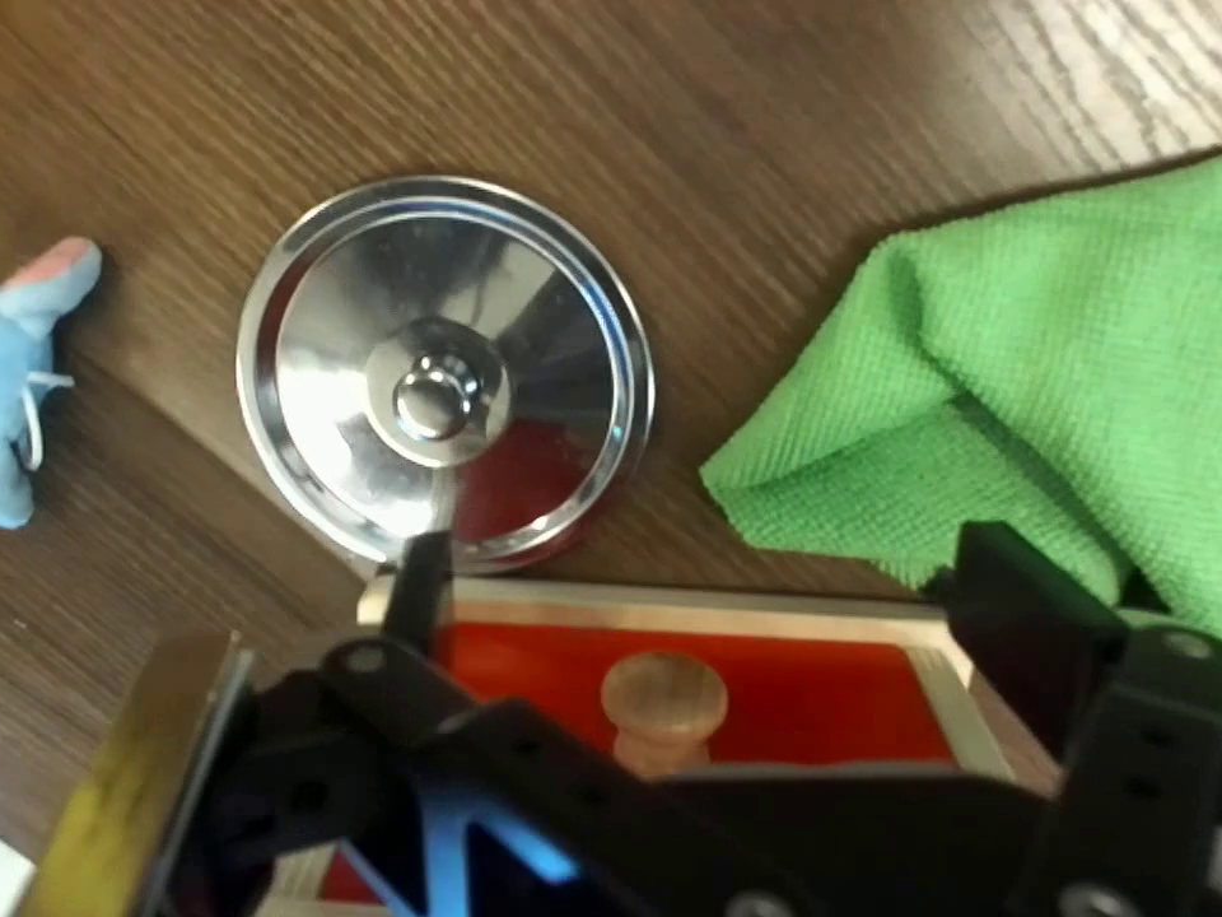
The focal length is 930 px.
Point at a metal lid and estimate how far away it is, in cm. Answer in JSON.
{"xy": [442, 371], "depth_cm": 21.8}
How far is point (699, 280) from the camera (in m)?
0.206
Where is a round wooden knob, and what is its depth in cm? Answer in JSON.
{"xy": [665, 698], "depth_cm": 17.6}
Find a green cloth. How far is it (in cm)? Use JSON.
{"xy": [1110, 383], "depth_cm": 17.7}
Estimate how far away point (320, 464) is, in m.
0.234
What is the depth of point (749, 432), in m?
0.206
